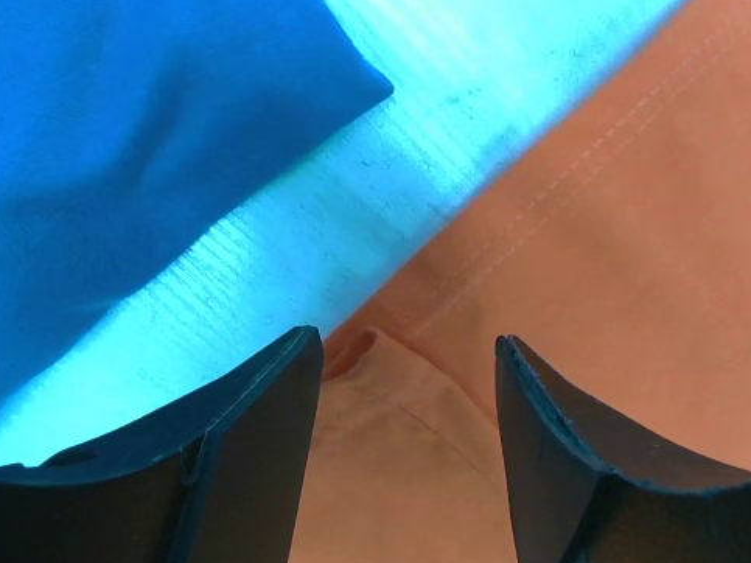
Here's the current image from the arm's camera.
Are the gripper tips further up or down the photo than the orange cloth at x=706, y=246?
Down

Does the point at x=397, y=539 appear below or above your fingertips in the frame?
Below

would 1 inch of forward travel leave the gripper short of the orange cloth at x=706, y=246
Yes

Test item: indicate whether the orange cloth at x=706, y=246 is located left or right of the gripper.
Right

